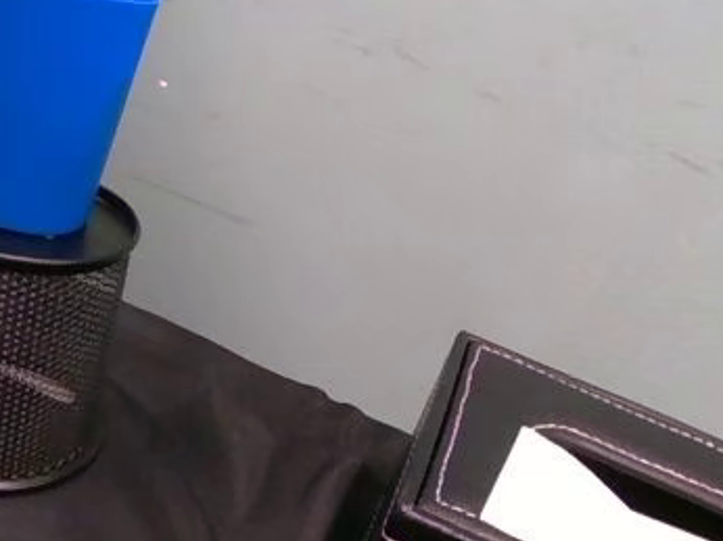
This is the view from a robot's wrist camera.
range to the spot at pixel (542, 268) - 695 mm
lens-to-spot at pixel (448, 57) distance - 662 mm
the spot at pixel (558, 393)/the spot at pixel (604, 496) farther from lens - the spot at pixel (558, 393)
